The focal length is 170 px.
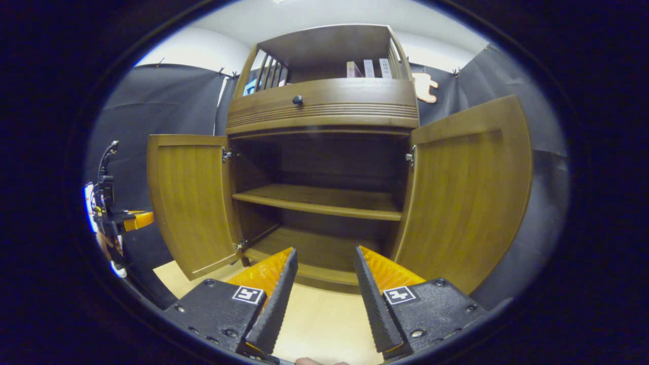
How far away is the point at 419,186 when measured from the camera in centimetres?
9.9

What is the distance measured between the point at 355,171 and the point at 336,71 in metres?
0.243

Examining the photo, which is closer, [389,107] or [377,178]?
[389,107]

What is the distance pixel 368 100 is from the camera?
111 millimetres

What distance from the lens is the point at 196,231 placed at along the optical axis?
13.0 cm

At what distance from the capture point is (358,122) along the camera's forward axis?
0.375 ft

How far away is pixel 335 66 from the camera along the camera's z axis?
248 millimetres

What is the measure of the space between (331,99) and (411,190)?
0.348 ft

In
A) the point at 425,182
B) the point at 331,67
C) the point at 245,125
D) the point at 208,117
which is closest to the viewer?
the point at 425,182

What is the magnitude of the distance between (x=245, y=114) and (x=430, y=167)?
188mm

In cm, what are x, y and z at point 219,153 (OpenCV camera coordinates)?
(-12.7, -4.4, 16.1)

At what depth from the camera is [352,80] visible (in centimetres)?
11.3

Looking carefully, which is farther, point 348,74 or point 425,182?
point 348,74

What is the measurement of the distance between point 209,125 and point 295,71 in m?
0.322

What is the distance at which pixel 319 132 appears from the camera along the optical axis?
0.429 feet

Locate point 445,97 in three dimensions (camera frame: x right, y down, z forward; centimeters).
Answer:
(30.1, -25.2, 25.8)

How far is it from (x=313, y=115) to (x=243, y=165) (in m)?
0.136

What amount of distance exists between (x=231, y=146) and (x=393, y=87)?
197 millimetres

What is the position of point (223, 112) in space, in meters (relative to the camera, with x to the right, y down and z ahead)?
(-0.315, -0.260, 0.377)

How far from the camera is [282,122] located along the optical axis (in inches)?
5.36

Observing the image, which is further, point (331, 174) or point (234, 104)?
point (331, 174)

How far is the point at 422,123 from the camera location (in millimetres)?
281

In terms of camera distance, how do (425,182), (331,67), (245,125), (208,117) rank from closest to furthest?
(425,182), (245,125), (331,67), (208,117)
